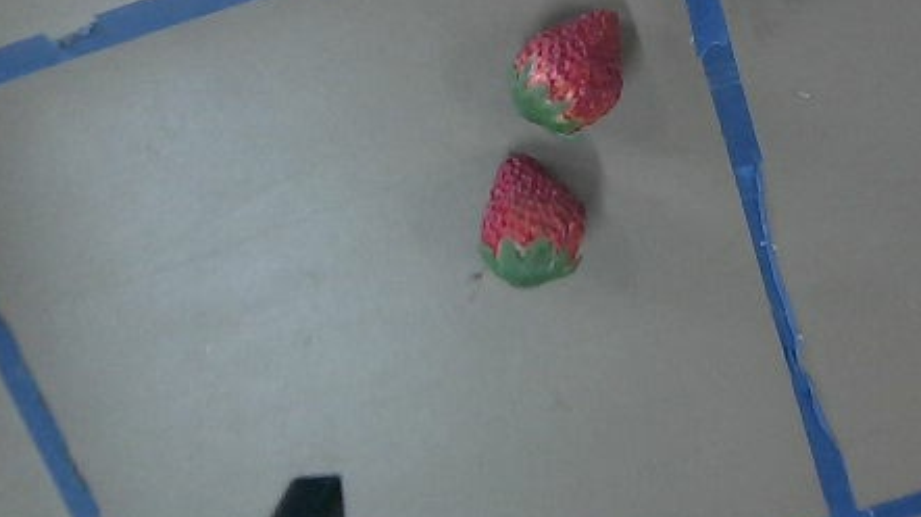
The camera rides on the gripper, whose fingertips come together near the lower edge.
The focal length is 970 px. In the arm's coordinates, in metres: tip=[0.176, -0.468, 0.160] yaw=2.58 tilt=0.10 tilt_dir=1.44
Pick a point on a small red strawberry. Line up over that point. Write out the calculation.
Small red strawberry: pixel (536, 215)
Spot straight below the gripper: (586, 253)
Gap right in the picture ≈ -0.015 m
Gap up in the picture ≈ 0.014 m
Picture right, in the arm's axes = (cos(yaw), sin(yaw)) = (cos(2.58), sin(2.58)) = (-0.846, 0.533)
Picture up, in the arm's axes = (-sin(yaw), cos(yaw)) = (-0.533, -0.846)
Move = gap right × picture right + gap up × picture up = -0.015 × (-0.846, 0.533) + 0.014 × (-0.533, -0.846) = (0.005, -0.020) m
Goal = tip + move = (0.176, -0.468) + (0.005, -0.020) = (0.181, -0.488) m
Distance to move = √(0.005² + (-0.020)²) = 0.021 m
Lined up already (within 0.02 m)? 0.021 ≥ 0.02, so no
